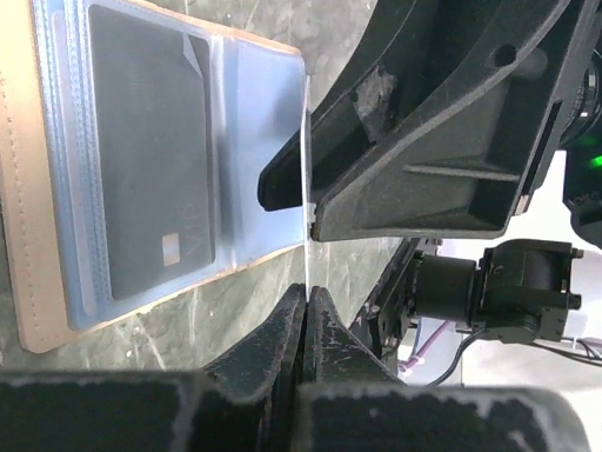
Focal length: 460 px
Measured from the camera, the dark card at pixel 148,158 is 15 centimetres away.
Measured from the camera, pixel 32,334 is 13 centimetres away.
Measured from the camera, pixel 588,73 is 19 centimetres away.
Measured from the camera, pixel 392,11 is 18 centimetres away.
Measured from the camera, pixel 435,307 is 43 centimetres away.
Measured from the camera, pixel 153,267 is 16 centimetres away.
